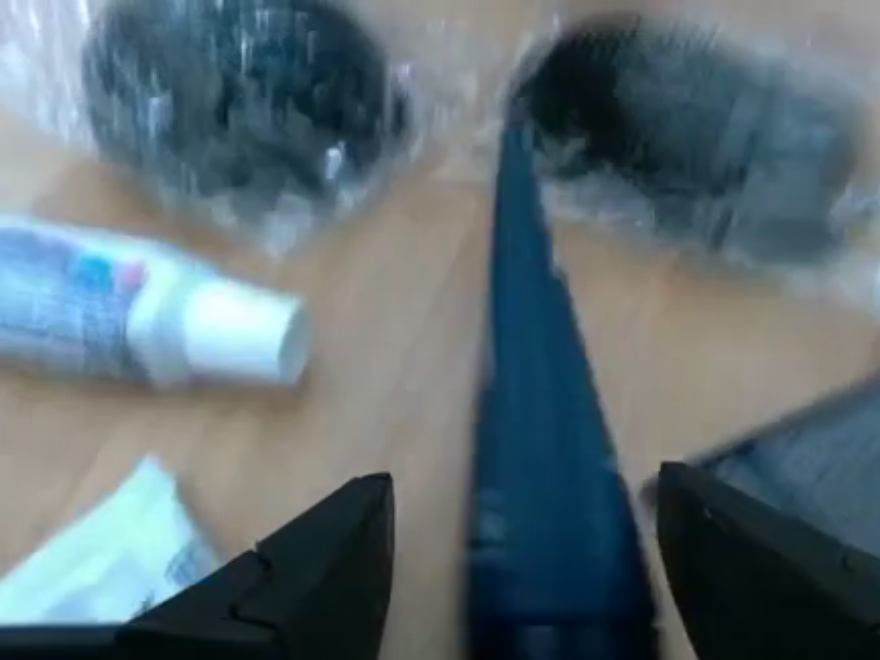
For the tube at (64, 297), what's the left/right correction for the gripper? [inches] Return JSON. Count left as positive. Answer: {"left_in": 3.1}
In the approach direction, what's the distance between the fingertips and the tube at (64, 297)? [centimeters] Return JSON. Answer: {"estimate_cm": 1.2}
